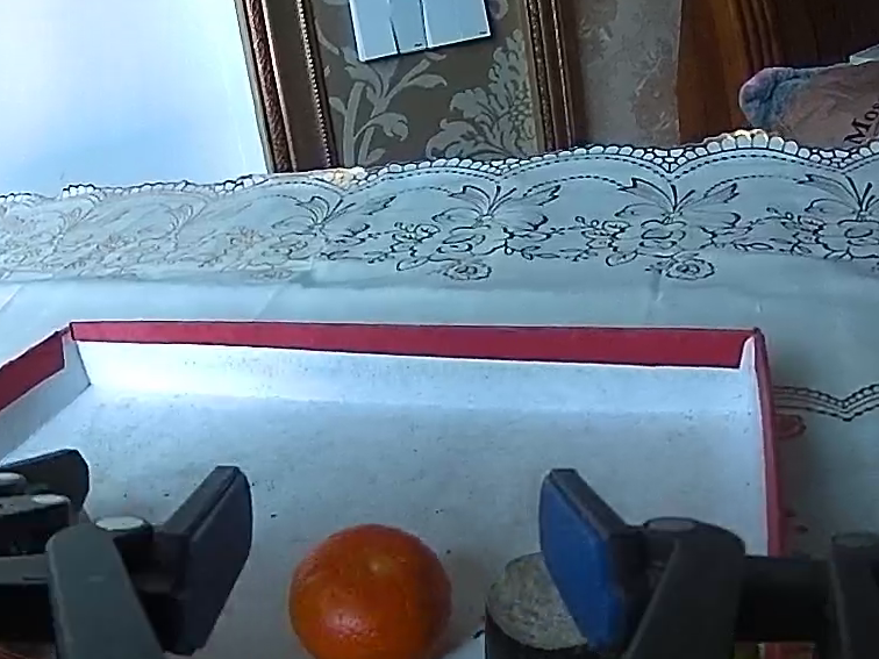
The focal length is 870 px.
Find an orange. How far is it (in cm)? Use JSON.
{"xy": [371, 600], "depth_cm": 21.0}
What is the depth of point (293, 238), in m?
0.584
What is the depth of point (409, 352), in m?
0.347
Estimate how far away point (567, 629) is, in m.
0.184
